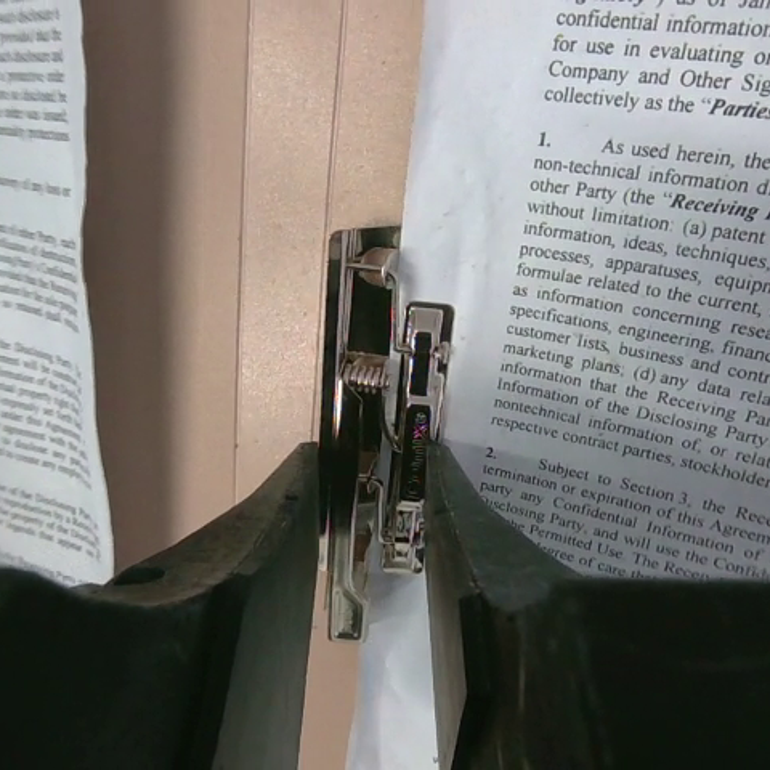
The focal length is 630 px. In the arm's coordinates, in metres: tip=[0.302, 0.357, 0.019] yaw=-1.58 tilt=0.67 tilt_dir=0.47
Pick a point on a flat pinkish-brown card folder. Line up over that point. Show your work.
Flat pinkish-brown card folder: pixel (291, 243)
Spot straight below the gripper: (373, 459)
Gap right in the picture ≈ -0.022 m
Gap up in the picture ≈ 0.049 m
Picture right, in the arm's axes = (cos(yaw), sin(yaw)) = (cos(-1.58), sin(-1.58)) = (-0.009, -1.000)
Picture up, in the arm's axes = (-sin(yaw), cos(yaw)) = (1.000, -0.009)
Move = gap right × picture right + gap up × picture up = -0.022 × (-0.009, -1.000) + 0.049 × (1.000, -0.009) = (0.049, 0.022) m
Goal = tip + move = (0.302, 0.357) + (0.049, 0.022) = (0.351, 0.379) m
Distance to move = √(0.049² + 0.022²) = 0.054 m
Lined up before the move (within 0.02 m)? 0.054 ≥ 0.02, so no
